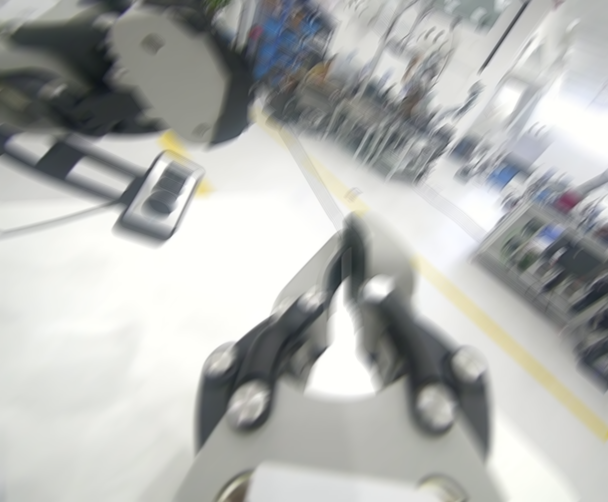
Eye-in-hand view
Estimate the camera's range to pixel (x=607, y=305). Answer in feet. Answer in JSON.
{"result_ft": 7}
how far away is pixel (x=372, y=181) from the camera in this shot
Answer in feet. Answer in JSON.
{"result_ft": 11}
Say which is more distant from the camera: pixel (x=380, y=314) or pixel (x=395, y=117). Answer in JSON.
{"result": "pixel (x=395, y=117)"}
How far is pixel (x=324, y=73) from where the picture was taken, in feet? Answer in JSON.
{"result_ft": 12}
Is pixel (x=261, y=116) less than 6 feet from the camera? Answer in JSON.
{"result": false}
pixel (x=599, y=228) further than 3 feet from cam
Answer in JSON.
{"result": true}
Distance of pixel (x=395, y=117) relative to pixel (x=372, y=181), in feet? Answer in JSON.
{"result_ft": 4}
